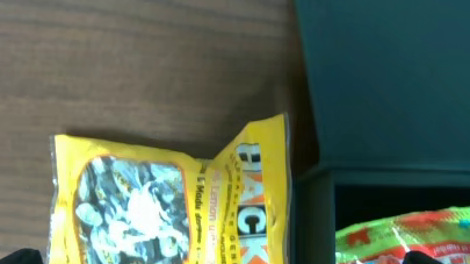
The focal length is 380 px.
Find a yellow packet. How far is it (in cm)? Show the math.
Location: (170, 220)
Endpoints: (53, 210), (286, 221)
Span in the image = √((286 − 53)² + (221 − 210)²) = 233 px
True span ≈ 14.6 cm
Depth = focal length × true span / span in the image = 380 × 14.6 / 233 = 23.8 cm
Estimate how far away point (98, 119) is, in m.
0.269
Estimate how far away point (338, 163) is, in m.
0.179
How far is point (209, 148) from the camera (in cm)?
26.5
